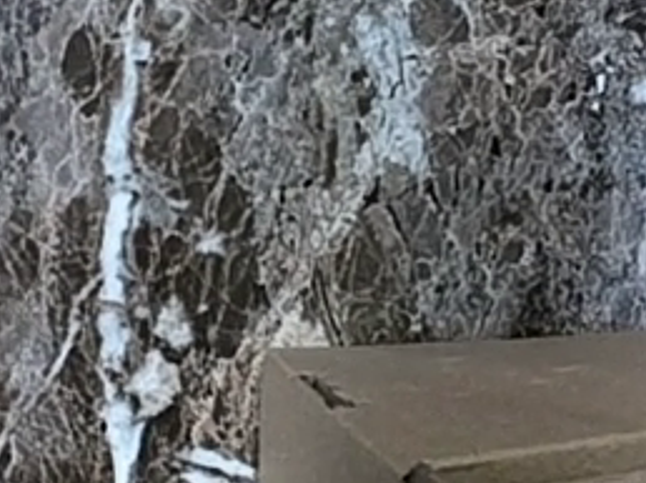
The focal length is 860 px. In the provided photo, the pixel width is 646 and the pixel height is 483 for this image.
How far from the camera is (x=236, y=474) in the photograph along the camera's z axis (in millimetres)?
194

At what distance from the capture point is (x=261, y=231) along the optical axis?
195 mm

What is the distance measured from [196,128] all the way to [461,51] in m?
0.068

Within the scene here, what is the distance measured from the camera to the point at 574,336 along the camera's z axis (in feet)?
0.688

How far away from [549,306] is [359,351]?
55 millimetres

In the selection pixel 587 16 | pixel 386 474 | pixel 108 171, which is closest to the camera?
pixel 386 474

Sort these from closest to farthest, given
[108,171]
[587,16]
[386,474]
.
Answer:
[386,474]
[108,171]
[587,16]

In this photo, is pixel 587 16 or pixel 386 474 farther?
pixel 587 16

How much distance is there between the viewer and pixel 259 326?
0.639ft

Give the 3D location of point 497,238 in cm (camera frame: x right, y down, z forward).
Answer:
(4.3, -0.1, 20.8)

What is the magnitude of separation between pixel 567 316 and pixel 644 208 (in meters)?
0.037

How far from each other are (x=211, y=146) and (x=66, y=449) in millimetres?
75

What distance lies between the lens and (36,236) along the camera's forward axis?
18.3 centimetres

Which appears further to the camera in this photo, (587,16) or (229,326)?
(587,16)

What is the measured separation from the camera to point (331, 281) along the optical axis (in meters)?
0.199

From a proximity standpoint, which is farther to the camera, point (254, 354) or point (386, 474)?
point (254, 354)

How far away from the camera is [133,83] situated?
188 mm

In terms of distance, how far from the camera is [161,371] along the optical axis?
19.0cm

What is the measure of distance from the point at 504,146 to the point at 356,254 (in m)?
0.046

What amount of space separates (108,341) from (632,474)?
0.127 meters

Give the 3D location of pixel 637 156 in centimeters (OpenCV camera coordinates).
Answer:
(8.4, -2.3, 21.8)

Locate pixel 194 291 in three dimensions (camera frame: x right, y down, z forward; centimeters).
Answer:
(-2.9, 1.1, 19.1)

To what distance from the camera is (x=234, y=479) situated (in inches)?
7.61
